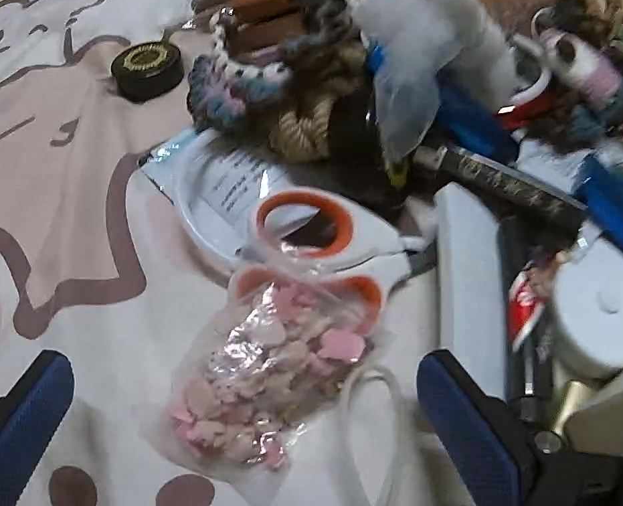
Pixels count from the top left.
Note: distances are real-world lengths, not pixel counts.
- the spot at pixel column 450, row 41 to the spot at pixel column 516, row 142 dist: 6.2cm.
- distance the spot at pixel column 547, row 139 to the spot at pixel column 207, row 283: 17.4cm.
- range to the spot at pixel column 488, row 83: 15.9cm.
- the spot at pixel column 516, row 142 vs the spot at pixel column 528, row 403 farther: The spot at pixel column 516, row 142.
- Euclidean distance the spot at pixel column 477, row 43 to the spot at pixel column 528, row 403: 13.5cm.
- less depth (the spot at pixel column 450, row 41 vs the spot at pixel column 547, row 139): The spot at pixel column 450, row 41.
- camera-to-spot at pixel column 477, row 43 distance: 14.5cm.
